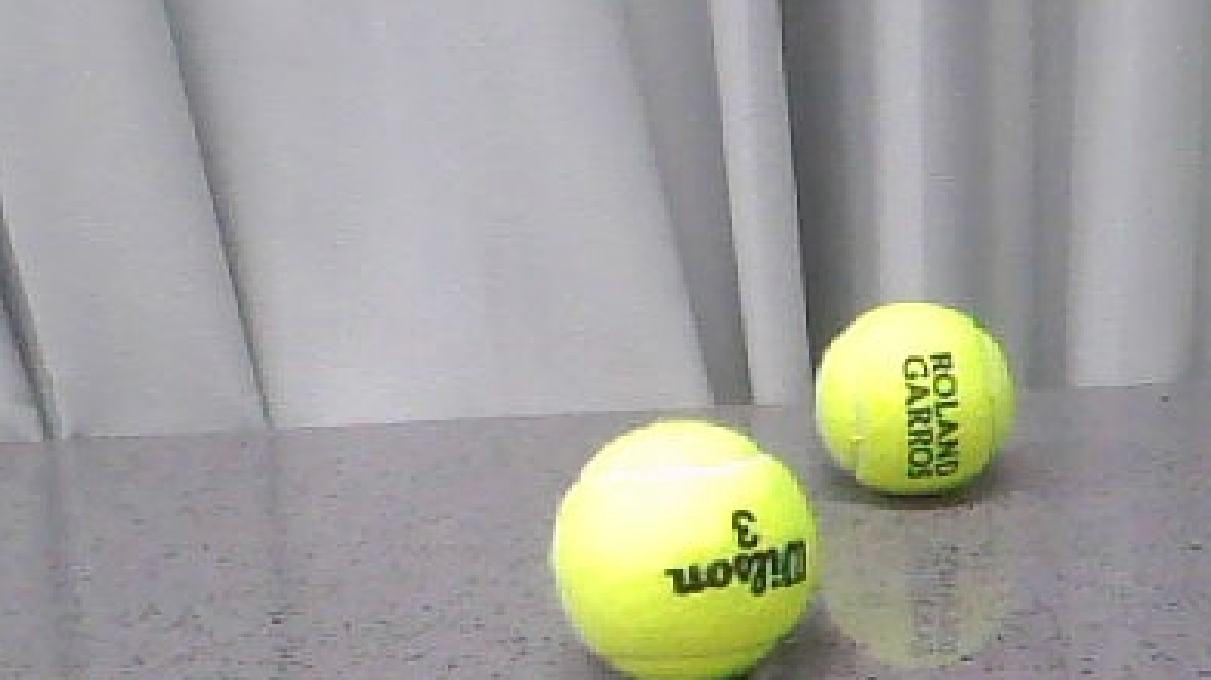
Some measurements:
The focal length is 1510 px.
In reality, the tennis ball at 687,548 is 6.6 cm wide.
